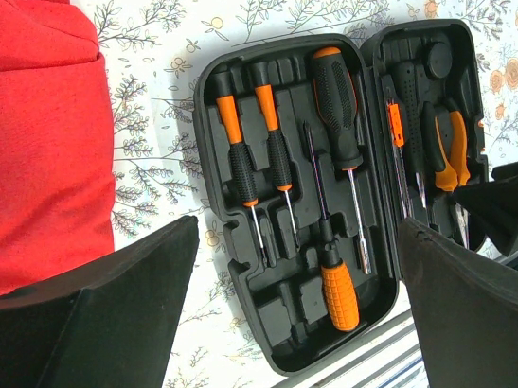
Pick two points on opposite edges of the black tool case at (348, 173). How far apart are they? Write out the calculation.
Physical size: about 25.2 cm
Endpoints: (325, 34), (373, 325)
Size in the image = sqrt((373 - 325)^2 + (325 - 34)^2) = 295 px
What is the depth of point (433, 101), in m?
0.369
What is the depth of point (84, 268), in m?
0.092
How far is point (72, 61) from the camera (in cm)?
19.1
